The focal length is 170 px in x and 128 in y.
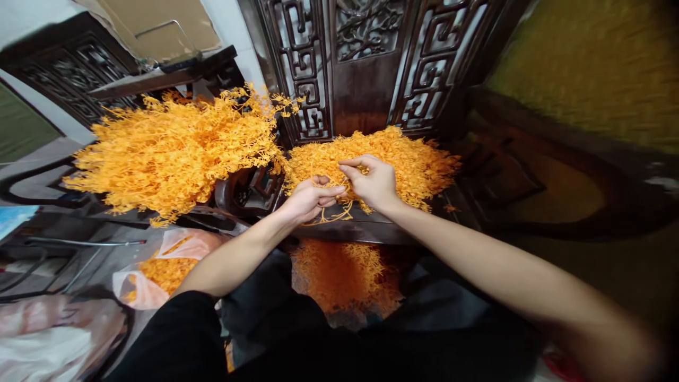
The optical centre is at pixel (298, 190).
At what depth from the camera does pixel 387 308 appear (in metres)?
0.560

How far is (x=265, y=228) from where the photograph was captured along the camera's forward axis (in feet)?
0.901

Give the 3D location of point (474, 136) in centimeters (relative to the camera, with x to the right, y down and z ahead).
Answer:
(46.1, -18.7, 43.4)

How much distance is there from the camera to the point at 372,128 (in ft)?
1.964

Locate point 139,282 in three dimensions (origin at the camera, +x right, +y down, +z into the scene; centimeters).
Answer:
(-52.2, 40.1, 55.2)

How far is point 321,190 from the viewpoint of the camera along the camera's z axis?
0.277m

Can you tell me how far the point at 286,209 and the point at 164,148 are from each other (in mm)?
341

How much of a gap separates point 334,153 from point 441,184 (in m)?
0.337

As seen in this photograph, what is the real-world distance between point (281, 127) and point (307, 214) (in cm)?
51.6

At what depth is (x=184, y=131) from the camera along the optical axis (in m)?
0.320

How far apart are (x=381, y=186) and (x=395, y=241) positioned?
284 mm

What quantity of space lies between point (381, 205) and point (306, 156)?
0.419 meters

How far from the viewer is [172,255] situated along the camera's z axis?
0.608 meters

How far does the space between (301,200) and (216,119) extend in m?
0.292

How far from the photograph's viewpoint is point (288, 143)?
696 mm

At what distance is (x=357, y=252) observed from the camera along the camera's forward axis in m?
0.558

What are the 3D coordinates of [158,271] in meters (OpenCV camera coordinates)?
(-0.491, 0.377, 0.588)

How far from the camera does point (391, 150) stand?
1.662 feet
